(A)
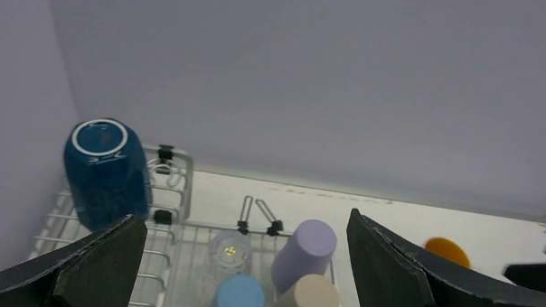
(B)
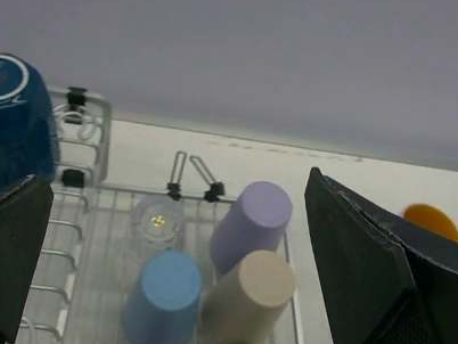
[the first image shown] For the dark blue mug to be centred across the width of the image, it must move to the right.
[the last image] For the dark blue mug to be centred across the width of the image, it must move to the right.
